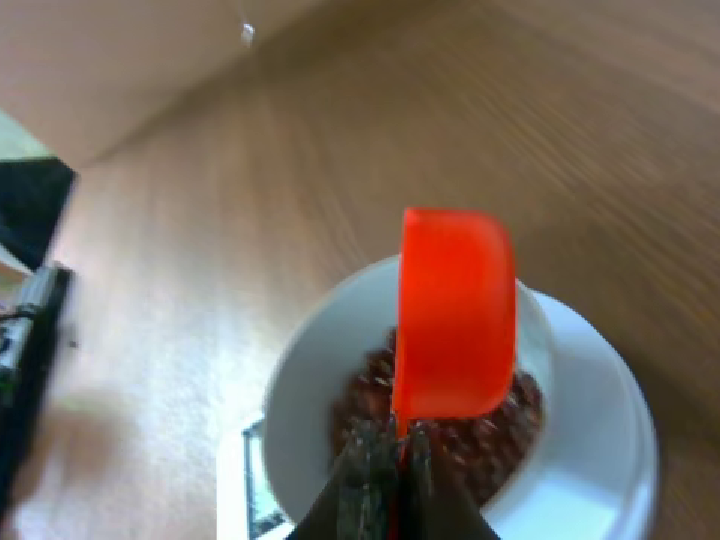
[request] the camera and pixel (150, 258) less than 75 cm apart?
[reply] yes
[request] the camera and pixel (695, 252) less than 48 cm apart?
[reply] yes
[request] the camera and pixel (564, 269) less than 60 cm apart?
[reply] yes
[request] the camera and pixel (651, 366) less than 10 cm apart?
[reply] no
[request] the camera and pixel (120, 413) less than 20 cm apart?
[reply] no
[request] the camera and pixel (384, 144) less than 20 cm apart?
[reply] no
